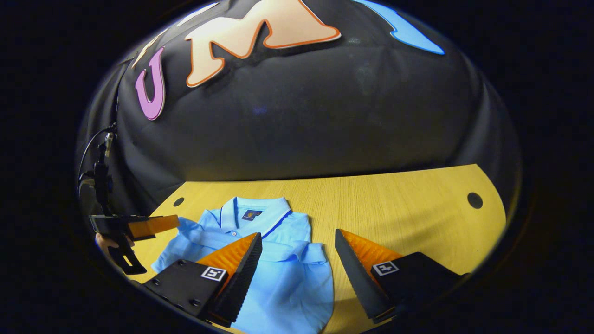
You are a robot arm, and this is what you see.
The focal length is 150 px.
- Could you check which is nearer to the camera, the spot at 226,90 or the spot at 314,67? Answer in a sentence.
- In this photo, of the spot at 226,90 and the spot at 314,67, the one closer to the camera is the spot at 314,67.
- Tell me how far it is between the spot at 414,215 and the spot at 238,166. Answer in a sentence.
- The distance from the spot at 414,215 to the spot at 238,166 is 414 millimeters.
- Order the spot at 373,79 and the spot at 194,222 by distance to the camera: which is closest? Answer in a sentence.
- Out of the spot at 373,79 and the spot at 194,222, closest to the camera is the spot at 373,79.
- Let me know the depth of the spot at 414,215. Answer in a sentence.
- The camera sees the spot at 414,215 at a depth of 179 millimeters.
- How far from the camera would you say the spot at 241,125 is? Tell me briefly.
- The spot at 241,125 is at a depth of 296 millimeters.
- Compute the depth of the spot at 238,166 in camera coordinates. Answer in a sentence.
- Along the camera's viewing axis, the spot at 238,166 is 375 millimeters out.
